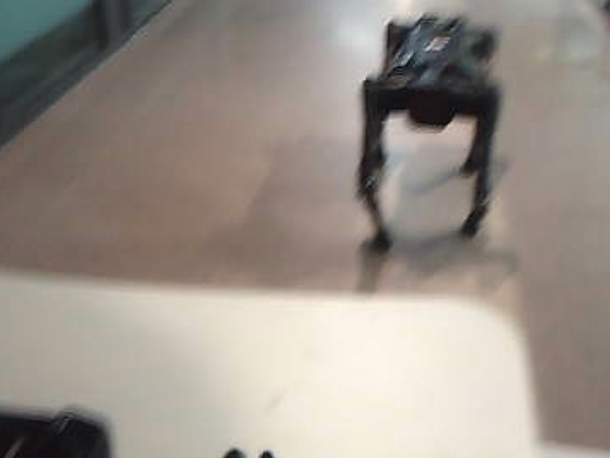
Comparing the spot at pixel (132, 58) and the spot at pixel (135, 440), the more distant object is the spot at pixel (132, 58).
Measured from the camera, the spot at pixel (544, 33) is 3.6 m away.
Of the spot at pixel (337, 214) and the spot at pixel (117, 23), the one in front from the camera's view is the spot at pixel (337, 214).
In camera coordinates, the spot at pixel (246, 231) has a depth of 2.0 m.
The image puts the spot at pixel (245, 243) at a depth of 2.0 m.
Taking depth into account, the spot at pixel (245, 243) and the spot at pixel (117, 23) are 1.8 m apart.
